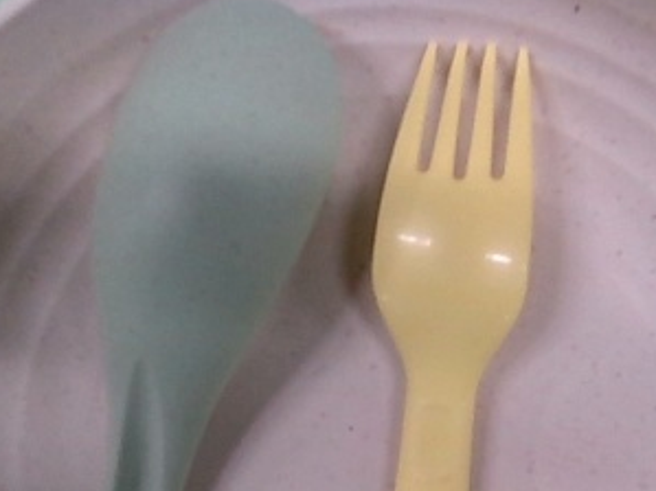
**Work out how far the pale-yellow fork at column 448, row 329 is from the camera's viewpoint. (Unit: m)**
Approximately 0.139m

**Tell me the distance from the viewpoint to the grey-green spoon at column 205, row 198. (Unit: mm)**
Approximately 136mm

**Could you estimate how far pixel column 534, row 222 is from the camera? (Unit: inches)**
Approximately 5.8in

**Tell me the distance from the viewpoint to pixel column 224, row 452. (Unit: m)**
Approximately 0.157m

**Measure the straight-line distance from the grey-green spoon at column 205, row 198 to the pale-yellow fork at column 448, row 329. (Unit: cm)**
Approximately 4.3cm

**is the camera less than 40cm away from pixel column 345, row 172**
Yes

